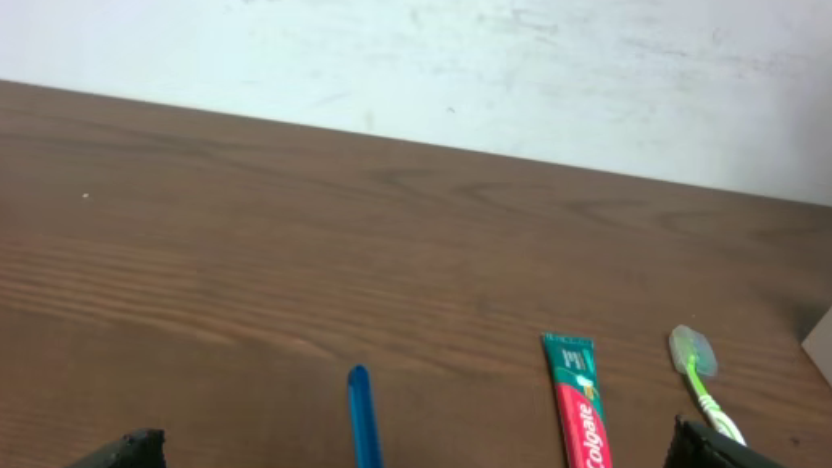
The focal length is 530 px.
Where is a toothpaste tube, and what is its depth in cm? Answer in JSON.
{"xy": [569, 349], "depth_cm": 34.0}
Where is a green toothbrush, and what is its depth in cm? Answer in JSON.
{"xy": [695, 360], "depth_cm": 34.7}
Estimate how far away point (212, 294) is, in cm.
35.2
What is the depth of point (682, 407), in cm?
32.9
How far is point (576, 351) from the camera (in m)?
0.339
